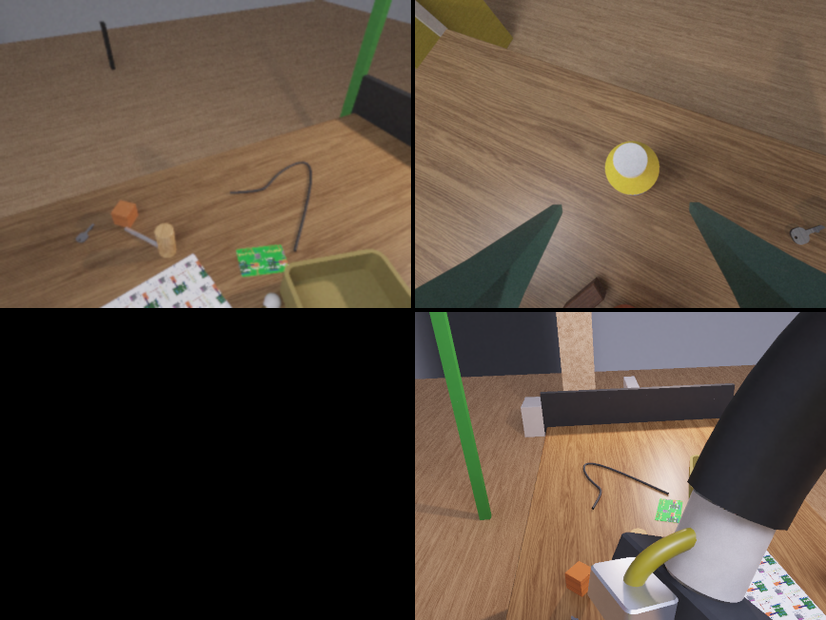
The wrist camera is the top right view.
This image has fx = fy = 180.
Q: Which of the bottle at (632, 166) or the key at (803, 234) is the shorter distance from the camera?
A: The bottle.
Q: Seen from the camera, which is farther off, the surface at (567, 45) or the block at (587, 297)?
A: The surface at (567, 45).
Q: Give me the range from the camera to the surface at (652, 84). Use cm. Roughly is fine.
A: Roughly 118 cm.
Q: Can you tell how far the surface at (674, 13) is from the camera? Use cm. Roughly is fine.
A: Roughly 130 cm.
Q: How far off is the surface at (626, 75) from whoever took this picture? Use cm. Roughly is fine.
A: Roughly 122 cm.
